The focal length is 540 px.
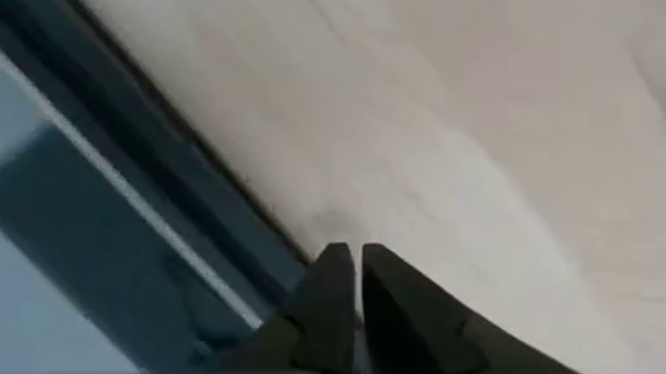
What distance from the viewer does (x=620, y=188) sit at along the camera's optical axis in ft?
0.56

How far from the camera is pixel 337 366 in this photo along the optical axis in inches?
2.42

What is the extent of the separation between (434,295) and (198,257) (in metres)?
0.08

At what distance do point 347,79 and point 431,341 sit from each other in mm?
95

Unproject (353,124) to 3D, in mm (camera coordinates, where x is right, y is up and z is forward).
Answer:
(6, 18, 153)

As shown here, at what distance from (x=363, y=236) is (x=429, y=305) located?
0.09m

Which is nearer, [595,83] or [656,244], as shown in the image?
[595,83]

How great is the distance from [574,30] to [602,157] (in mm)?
40

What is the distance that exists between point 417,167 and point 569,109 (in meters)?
0.05

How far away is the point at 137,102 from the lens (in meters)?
0.14

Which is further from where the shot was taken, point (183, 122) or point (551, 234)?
point (551, 234)

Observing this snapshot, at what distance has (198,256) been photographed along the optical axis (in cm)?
14.6

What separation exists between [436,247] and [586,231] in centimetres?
4.9

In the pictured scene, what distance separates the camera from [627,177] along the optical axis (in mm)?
169

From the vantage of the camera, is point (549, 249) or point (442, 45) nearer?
point (442, 45)

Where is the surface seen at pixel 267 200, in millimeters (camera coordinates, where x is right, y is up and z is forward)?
(-20, -4, 158)

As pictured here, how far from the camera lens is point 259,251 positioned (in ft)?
0.51

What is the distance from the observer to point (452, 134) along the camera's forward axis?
0.518ft

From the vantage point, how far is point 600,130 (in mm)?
163

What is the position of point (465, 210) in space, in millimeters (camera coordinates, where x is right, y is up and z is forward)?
(40, -7, 167)

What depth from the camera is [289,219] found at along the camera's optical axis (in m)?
0.16
